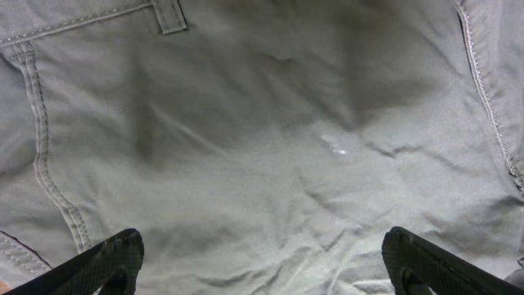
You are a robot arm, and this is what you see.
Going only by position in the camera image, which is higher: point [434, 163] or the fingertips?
point [434, 163]

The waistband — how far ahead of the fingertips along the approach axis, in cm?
5.7

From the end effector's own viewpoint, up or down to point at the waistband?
up

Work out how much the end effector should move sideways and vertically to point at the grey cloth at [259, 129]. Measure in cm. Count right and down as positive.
[-0.2, -1.7]

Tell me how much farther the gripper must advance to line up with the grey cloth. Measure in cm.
6.4

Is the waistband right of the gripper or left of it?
left

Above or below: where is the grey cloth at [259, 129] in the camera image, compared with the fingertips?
above

